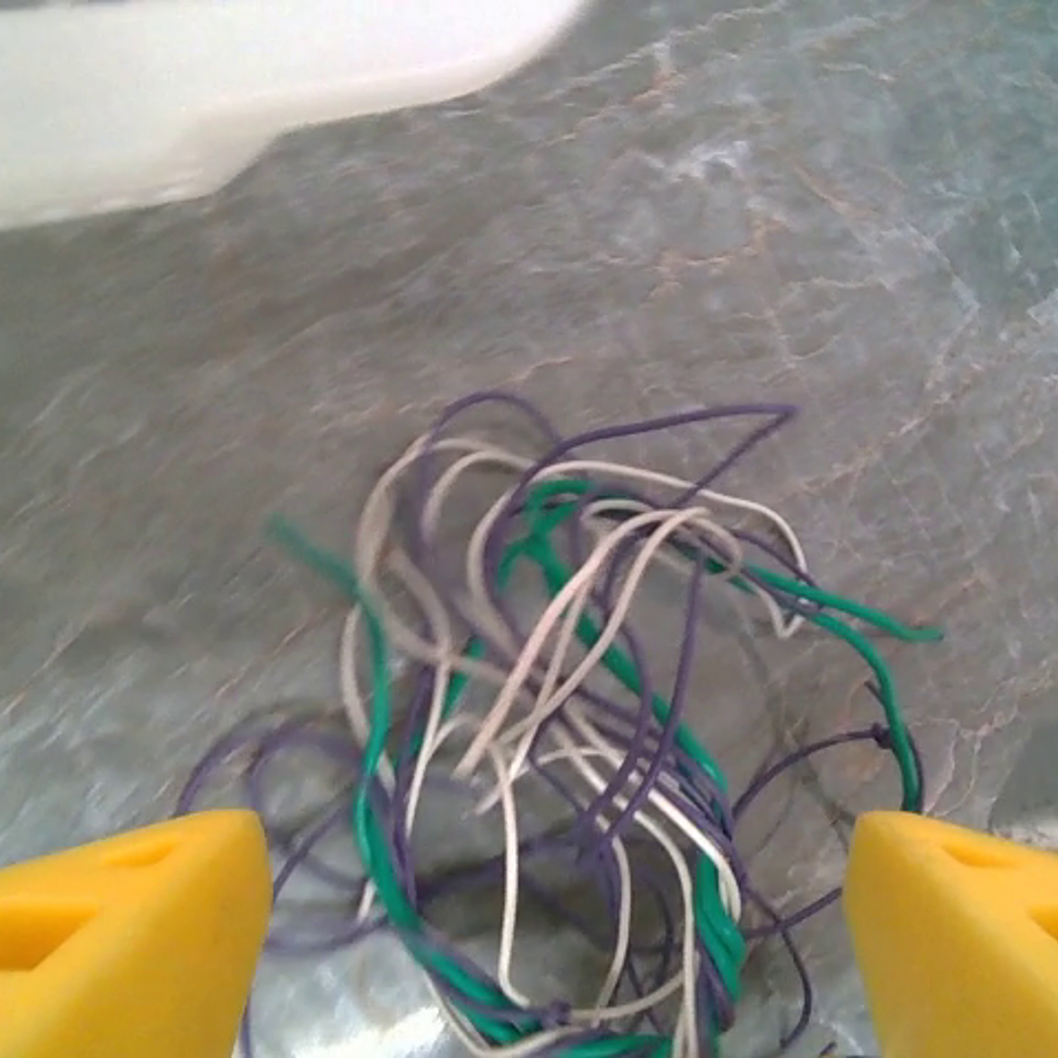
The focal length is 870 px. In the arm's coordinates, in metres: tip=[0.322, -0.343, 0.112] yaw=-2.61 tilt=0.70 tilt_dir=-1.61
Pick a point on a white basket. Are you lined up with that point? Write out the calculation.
White basket: at (14, 111)
Where the gripper would land if lowered straight down: (372, 750)
Error right in the picture ≈ -0.070 m
Error up in the picture ≈ 0.124 m
Picture right, in the arm's axes = (cos(yaw), sin(yaw)) = (cos(-2.61), sin(-2.61)) = (-0.862, -0.507)
Picture up, in the arm's axes = (-sin(yaw), cos(yaw)) = (0.507, -0.862)
Move = error right × picture right + error up × picture up = -0.070 × (-0.862, -0.507) + 0.124 × (0.507, -0.862) = (0.123, -0.071) m
Goal = tip + move = (0.322, -0.343) + (0.123, -0.071) = (0.445, -0.414) m
Length of the move = √(0.123² + (-0.071)²) = 0.142 m
Lined up (within 0.02 m)? 0.142 ≥ 0.02, so no
